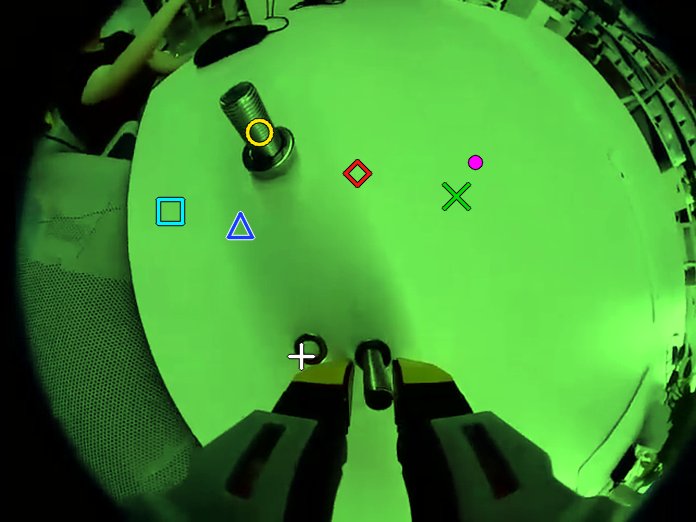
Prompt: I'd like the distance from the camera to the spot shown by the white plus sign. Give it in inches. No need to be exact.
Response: 5 inches

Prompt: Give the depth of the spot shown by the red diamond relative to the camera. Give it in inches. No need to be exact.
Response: 6 inches

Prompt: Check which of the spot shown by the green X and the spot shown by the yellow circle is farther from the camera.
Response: the spot shown by the green X

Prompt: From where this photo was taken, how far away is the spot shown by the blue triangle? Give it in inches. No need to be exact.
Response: 5 inches

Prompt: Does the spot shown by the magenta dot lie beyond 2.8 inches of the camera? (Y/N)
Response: Y

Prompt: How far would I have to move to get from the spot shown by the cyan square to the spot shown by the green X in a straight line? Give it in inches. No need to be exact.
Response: 9 inches

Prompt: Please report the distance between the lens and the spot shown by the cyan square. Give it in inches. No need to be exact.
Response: 6 inches

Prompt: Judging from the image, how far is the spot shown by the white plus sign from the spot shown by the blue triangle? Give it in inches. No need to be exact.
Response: 4 inches

